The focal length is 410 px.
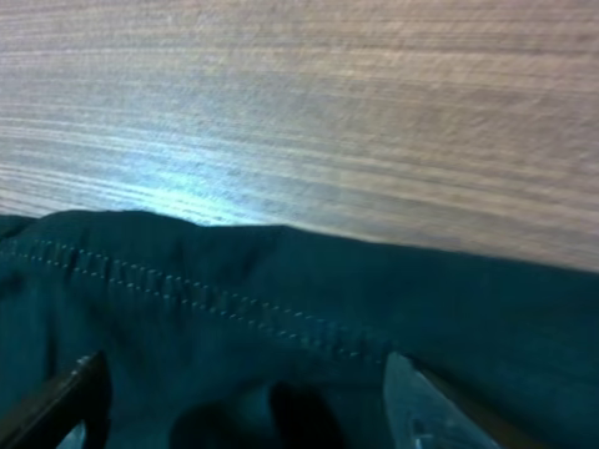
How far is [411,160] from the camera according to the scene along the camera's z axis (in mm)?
132

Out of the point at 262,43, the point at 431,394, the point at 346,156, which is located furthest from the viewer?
the point at 262,43

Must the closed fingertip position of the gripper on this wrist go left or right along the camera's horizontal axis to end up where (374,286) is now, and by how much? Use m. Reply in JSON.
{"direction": "right", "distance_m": 0.032}

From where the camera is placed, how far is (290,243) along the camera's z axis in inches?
5.24

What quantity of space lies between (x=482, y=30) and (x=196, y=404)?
153 mm

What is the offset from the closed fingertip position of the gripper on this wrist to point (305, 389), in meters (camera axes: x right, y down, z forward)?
(0.012, 0.015, 0.027)

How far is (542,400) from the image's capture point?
104mm

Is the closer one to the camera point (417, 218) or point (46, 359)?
point (417, 218)

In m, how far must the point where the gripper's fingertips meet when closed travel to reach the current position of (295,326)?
0.031

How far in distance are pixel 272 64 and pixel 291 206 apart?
0.200ft

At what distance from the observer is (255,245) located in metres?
0.136

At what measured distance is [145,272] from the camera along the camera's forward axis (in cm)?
14.2

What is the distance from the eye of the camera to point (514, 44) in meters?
0.134

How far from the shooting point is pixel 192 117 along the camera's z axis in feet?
0.531

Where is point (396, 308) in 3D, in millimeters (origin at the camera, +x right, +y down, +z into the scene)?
(27, 24, 118)

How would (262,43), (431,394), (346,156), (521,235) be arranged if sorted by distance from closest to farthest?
(431,394)
(521,235)
(346,156)
(262,43)

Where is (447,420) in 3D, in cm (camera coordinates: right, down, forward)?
(2.5, 3.3, 7.2)

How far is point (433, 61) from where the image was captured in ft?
0.458

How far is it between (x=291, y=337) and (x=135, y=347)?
5.8 cm

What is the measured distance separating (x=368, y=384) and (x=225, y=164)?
3.53 inches

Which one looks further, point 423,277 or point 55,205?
point 55,205

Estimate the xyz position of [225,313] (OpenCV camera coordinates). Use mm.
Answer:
(-25, 29, 131)

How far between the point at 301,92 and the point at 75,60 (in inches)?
5.06

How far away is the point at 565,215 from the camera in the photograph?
11.6cm

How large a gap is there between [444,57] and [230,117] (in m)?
0.078

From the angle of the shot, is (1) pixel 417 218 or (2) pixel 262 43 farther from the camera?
(2) pixel 262 43

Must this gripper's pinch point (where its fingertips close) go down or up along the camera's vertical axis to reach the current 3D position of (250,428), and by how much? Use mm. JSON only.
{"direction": "down", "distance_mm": 26}
